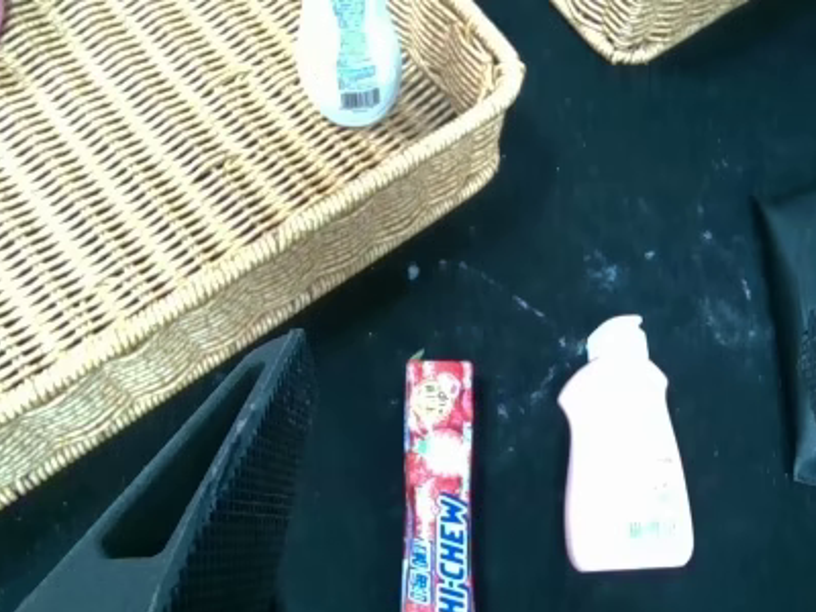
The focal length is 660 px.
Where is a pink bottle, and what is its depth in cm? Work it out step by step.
Position in the image: (625, 480)
Endpoints: (616, 317), (631, 570)
Size in the image = √((631 − 616)² + (570 − 317)²) = 253 px
True size ≈ 11.5 cm
Distance from the camera = focal length × true size / size in the image = 660 × 11.5 / 253 = 30.0 cm
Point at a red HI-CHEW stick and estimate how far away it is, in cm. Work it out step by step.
Position in the image: (439, 508)
Endpoints: (404, 518), (470, 518)
Size in the image = 470 − 404 = 66 px
True size ≈ 2.7 cm
Distance from the camera = focal length × true size / size in the image = 660 × 2.7 / 66 = 27.0 cm
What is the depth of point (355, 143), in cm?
34.0
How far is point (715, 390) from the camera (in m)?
0.33
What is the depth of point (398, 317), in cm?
32.0
